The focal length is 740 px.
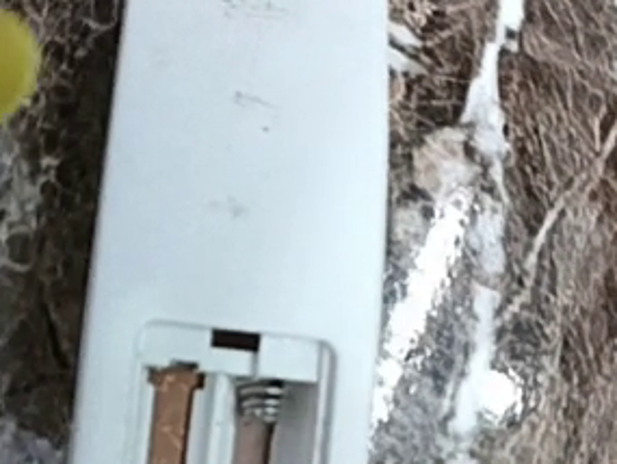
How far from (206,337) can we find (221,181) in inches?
0.72

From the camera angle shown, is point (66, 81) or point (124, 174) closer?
point (124, 174)

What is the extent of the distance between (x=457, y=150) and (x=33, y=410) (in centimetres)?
7.8

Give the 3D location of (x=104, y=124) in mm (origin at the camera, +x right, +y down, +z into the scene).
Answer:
(-29, -16, 105)

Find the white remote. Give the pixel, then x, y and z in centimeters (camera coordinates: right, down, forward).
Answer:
(241, 213), at (-0.8, -0.2, 8.7)

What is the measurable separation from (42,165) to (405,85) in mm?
60

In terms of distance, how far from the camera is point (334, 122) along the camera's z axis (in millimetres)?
93

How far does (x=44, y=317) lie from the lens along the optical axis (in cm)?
9.7

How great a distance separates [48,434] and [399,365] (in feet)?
0.173

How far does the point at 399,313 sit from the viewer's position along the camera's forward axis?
0.113 m

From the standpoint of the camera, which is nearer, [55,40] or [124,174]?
[124,174]

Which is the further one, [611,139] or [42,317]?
[611,139]

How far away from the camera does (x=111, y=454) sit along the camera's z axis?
7.8cm

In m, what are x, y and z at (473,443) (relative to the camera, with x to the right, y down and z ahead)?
(0.027, 0.032, 0.113)

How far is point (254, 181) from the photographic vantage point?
89mm

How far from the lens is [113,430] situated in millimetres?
78

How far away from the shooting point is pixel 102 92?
107 mm

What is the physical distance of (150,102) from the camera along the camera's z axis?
0.087 meters
